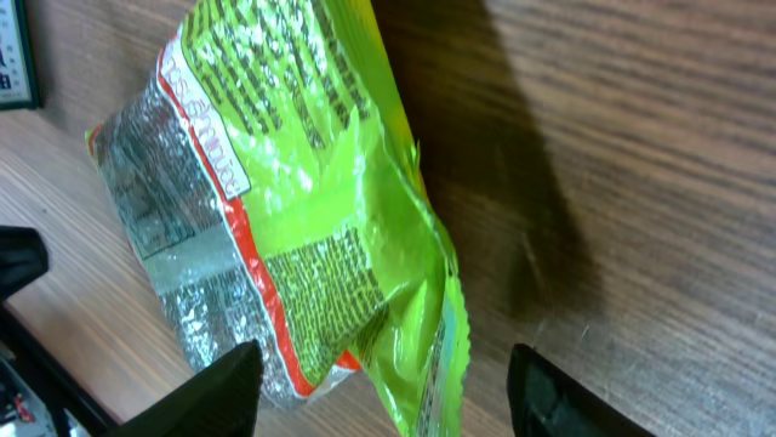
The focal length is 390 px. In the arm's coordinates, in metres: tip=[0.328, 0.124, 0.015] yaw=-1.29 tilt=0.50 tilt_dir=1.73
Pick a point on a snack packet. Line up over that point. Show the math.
Snack packet: at (257, 158)
Spot straight below the gripper: (387, 357)
Error right in the image: about -0.036 m
Error up in the image: about 0.045 m
Image right, in the arm's axes = (cos(yaw), sin(yaw)) = (cos(-1.29), sin(-1.29)) = (0.277, -0.961)
Image up, in the arm's axes = (-sin(yaw), cos(yaw)) = (0.961, 0.277)
Move = error right * image right + error up * image up = -0.036 * (0.277, -0.961) + 0.045 * (0.961, 0.277) = (0.033, 0.047) m
New position = tip + move = (0.328, 0.124) + (0.033, 0.047) = (0.361, 0.171) m
Distance to move = sqrt(0.033^2 + 0.047^2) = 0.057 m
Lined up already (within 0.02 m)? 0.057 >= 0.02, so no
